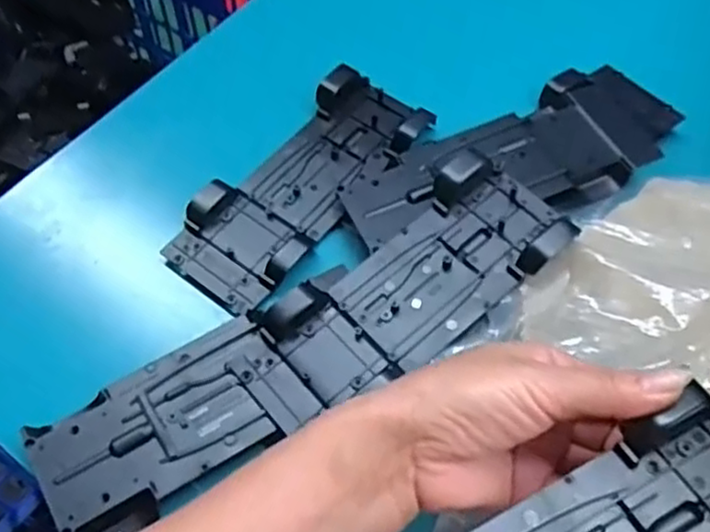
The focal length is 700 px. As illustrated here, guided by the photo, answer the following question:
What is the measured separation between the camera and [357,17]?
0.666 metres

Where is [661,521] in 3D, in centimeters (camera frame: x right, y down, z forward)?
(11.5, 9.6, 26.8)

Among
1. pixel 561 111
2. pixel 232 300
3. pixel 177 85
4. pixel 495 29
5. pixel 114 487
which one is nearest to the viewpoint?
pixel 114 487

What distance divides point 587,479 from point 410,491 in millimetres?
70

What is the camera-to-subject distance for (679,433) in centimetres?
28.6

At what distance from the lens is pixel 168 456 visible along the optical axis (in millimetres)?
341

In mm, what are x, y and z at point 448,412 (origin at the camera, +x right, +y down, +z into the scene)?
(36, 56, 271)

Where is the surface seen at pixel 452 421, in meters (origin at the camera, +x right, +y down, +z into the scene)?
(0.037, 0.060, 0.271)

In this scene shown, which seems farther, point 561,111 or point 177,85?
point 177,85

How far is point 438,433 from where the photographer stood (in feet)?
0.899

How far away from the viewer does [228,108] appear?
56.9 cm

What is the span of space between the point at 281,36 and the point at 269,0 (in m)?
0.034

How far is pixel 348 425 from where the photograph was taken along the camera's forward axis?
277 millimetres

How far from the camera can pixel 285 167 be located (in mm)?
458

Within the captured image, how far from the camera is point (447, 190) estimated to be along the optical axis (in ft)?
1.341

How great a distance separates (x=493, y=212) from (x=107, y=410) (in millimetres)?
236

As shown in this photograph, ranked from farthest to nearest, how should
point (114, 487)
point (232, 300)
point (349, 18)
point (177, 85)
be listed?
point (349, 18) > point (177, 85) > point (232, 300) > point (114, 487)

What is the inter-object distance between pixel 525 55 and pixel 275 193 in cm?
46.7

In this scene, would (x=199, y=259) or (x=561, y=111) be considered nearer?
(x=199, y=259)

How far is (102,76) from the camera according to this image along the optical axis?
812 mm

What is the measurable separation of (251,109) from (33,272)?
24.4 cm

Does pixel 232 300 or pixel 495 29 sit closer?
pixel 232 300

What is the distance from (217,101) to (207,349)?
10.08 inches
